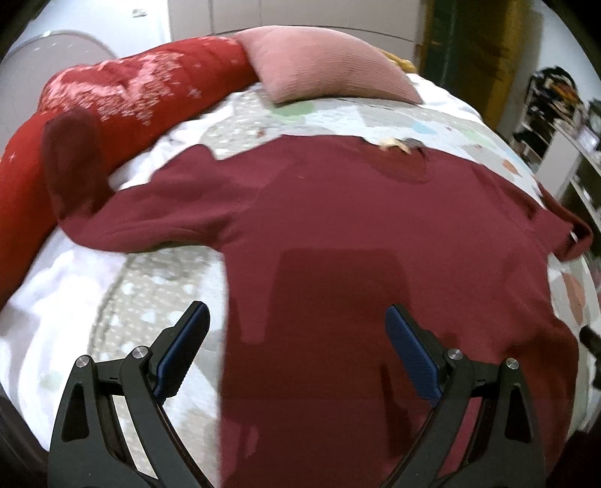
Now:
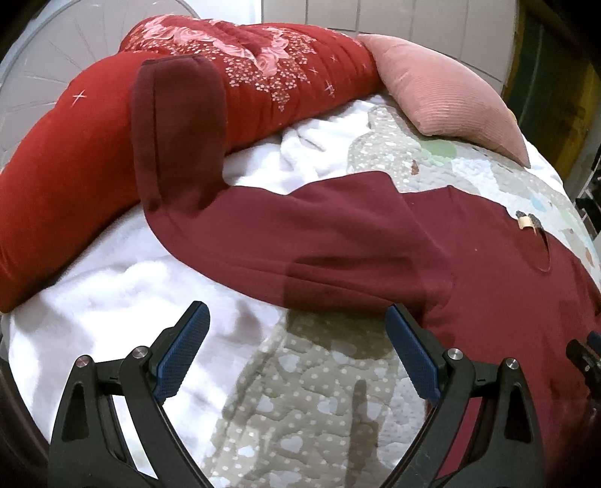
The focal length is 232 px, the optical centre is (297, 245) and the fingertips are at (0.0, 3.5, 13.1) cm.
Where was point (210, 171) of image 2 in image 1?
[96, 185]
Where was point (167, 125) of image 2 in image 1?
[63, 163]
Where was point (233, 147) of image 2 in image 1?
[113, 164]
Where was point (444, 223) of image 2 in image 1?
[267, 165]
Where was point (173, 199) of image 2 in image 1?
[76, 208]
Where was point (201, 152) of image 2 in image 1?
[88, 174]
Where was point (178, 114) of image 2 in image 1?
[69, 153]
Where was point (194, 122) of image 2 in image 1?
[80, 156]
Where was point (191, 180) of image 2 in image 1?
[85, 193]
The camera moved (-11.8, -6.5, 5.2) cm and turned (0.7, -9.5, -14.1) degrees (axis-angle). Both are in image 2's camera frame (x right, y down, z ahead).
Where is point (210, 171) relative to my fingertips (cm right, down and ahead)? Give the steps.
Same point in image 1: (96, 185)
Lens distortion: too large to triangulate
Depth ≈ 20.8 cm
Right of the camera ≈ -8.5 cm
Down from the camera ≈ -7.2 cm
From the fingertips = (right, down, depth) − fingertips = (-8.5, -7.2, 20.8) − (0.0, 3.5, 13.1) = (-8.5, -10.7, 7.7) cm
Between the fingers? no
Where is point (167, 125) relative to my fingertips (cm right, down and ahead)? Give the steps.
Same point in image 1: (63, 163)
Lens distortion: too large to triangulate
Depth ≈ 15.3 cm
Right of the camera ≈ -10.9 cm
Down from the camera ≈ -10.0 cm
From the fingertips = (right, down, depth) − fingertips = (-10.9, -10.0, 15.3) − (0.0, 3.5, 13.1) = (-10.9, -13.5, 2.2) cm
Between the fingers? no
